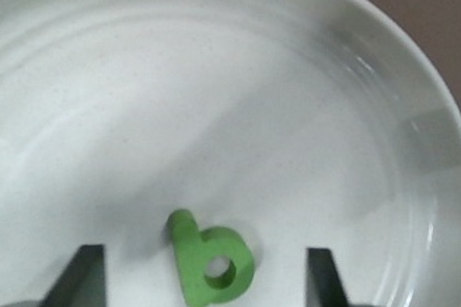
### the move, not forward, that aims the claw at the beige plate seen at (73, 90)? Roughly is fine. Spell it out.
left: forty millimetres; up: fifty-six millimetres

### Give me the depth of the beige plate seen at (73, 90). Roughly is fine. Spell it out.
one hundred sixty-one millimetres

